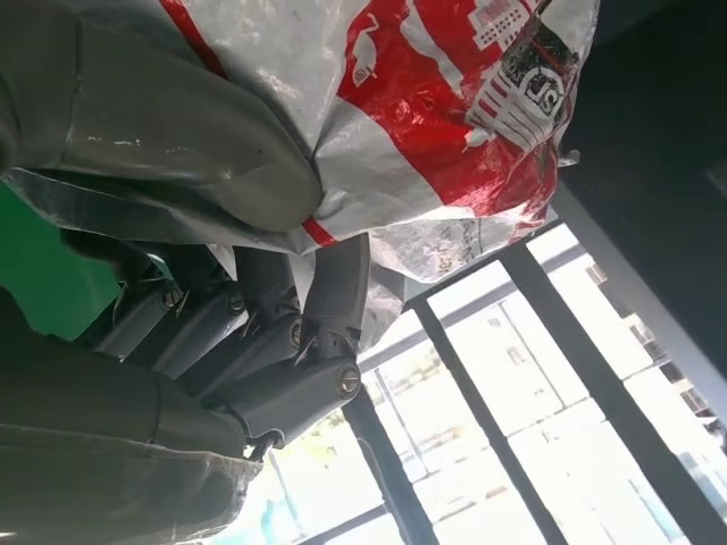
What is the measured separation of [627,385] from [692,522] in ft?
1.54

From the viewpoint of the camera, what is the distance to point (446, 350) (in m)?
2.04

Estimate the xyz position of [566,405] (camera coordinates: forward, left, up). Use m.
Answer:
(1.938, -0.768, -0.511)

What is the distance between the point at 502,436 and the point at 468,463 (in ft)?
0.56

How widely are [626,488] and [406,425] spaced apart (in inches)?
31.50

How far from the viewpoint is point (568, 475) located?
1.87 meters

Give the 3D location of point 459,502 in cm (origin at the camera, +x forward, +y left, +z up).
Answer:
(190.0, -36.4, -88.4)

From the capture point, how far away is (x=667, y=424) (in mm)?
1838

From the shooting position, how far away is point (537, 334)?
2031 millimetres

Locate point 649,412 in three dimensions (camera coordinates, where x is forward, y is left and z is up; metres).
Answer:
(1.859, -1.027, -0.509)

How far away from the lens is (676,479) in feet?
5.82

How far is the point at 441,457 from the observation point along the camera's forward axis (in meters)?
1.96

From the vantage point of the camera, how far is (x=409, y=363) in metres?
2.08

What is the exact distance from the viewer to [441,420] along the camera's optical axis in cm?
199.5

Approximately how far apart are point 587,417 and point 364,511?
0.93 metres

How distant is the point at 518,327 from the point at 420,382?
1.492ft

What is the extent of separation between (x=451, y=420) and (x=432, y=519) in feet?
1.25

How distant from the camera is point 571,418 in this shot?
1.92 metres
